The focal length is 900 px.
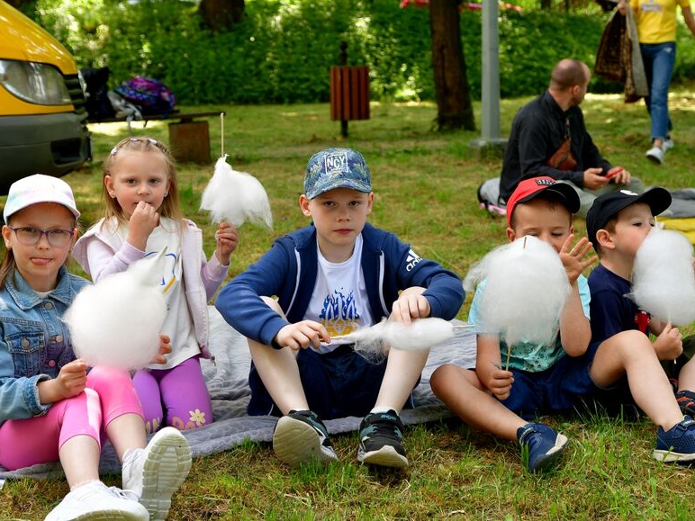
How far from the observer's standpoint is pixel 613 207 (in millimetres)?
3204

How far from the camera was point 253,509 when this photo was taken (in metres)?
2.62

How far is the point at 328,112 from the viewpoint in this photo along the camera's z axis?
16.1 m

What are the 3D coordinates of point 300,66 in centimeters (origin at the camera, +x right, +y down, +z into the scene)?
(-97, -398, 1835)

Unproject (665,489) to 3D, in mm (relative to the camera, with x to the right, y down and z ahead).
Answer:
(941, 676, 2651)

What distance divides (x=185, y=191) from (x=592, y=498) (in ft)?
17.6

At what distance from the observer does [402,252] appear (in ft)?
10.7

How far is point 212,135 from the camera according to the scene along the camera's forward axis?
1300cm

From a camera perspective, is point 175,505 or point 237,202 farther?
point 237,202

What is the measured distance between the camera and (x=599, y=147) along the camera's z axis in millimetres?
10241

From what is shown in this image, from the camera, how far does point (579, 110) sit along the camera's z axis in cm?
639

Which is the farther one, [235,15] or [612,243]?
[235,15]

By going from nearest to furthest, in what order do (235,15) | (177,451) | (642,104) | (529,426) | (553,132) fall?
(177,451), (529,426), (553,132), (642,104), (235,15)

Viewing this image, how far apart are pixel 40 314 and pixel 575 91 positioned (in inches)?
173

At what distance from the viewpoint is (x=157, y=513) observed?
8.18ft

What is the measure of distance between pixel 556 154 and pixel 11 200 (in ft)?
14.1

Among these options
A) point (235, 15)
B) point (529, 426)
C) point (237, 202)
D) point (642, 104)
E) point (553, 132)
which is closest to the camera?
point (529, 426)

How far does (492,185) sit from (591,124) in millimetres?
6547

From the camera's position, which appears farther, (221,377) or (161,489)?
(221,377)

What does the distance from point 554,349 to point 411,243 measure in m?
2.95

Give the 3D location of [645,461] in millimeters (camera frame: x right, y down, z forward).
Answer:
(937, 632, 2823)

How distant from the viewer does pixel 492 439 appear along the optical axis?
3.10 meters

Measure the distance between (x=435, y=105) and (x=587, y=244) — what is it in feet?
48.0
